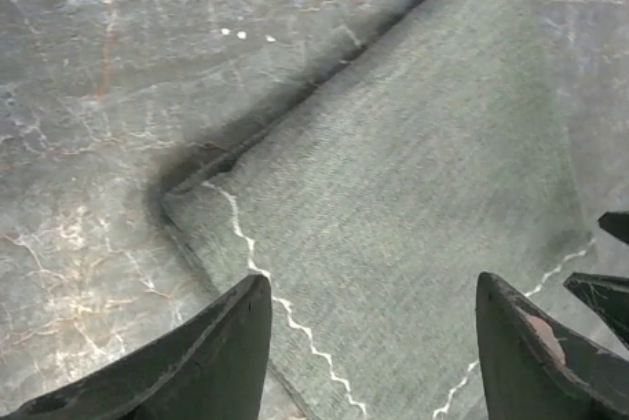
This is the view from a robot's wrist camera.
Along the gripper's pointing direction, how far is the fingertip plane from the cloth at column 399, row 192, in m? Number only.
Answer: 0.128
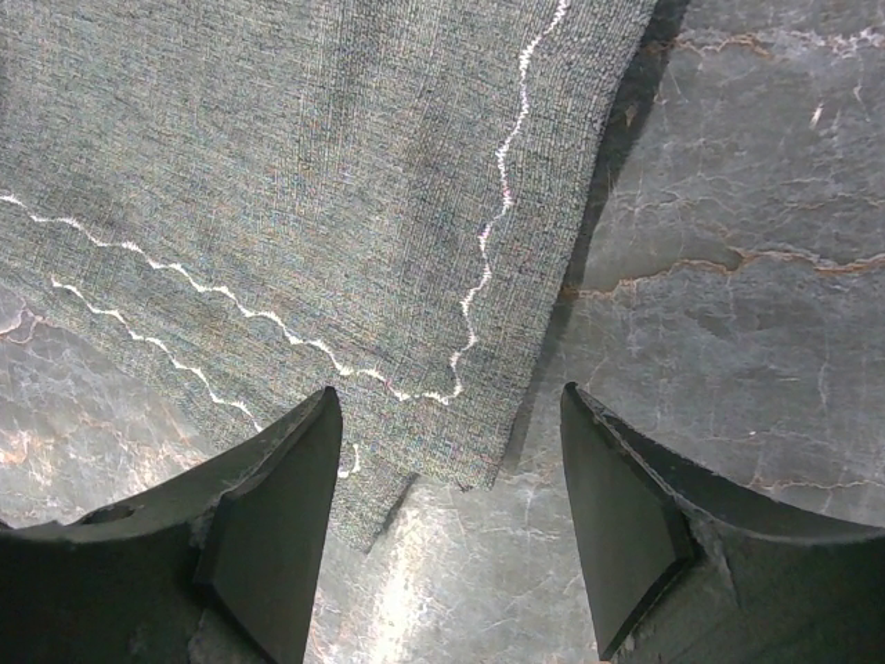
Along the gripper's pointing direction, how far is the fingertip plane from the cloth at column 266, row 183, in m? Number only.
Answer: 0.077
